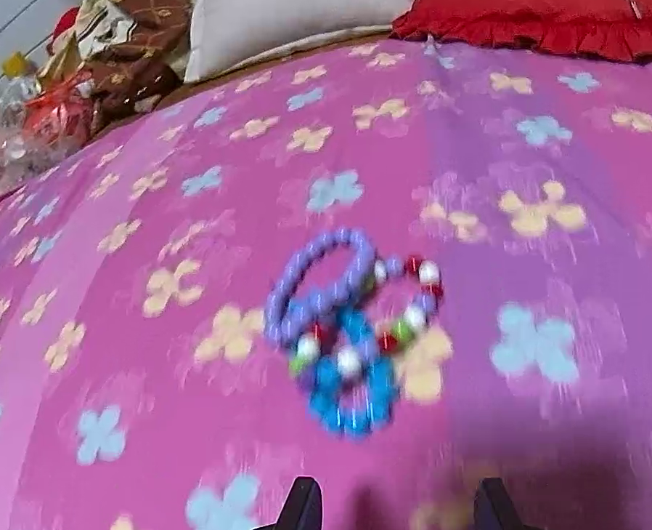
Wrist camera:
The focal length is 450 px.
From where the picture was taken, pixel x=152, y=386 is about 21.8 cm away.
The Euclidean distance from the red cushion at pixel x=553, y=7 to pixel x=336, y=53 measures 25.4 cm.
Looking through the camera, the red cushion at pixel x=553, y=7 is about 37.7 cm away.
Between pixel x=329, y=356 and pixel x=336, y=53, the one that comes first in depth is pixel x=329, y=356.
The Euclidean distance from pixel x=329, y=356 to pixel x=348, y=395 measures 1.7 cm.
Of the two, pixel x=348, y=395 and pixel x=197, y=64, the one nearest the camera is pixel x=348, y=395.
Seen from the camera, pixel x=295, y=303 lies at a depth of 22.4 cm.
